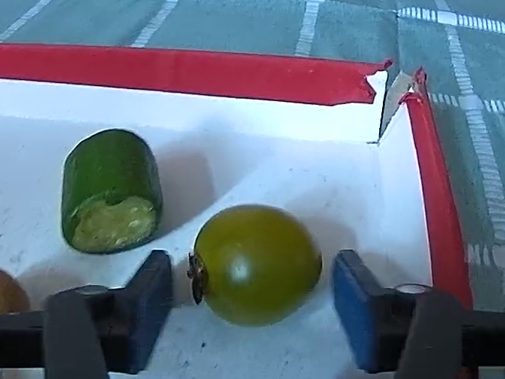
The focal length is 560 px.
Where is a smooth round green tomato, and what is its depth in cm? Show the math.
Location: (258, 264)
Opposite edges: (245, 204), (274, 322)
Span in the image = √((274 - 245)² + (322 - 204)²) = 122 px
Real span ≈ 3.5 cm
Distance from the camera = focal length × real span / span in the image = 560 × 3.5 / 122 = 16.1 cm
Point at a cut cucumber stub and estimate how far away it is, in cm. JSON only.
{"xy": [112, 189], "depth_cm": 16.5}
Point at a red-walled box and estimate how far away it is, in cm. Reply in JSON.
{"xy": [109, 69], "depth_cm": 22.8}
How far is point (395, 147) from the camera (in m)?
0.210
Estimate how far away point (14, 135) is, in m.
0.228
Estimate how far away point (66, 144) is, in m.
0.224
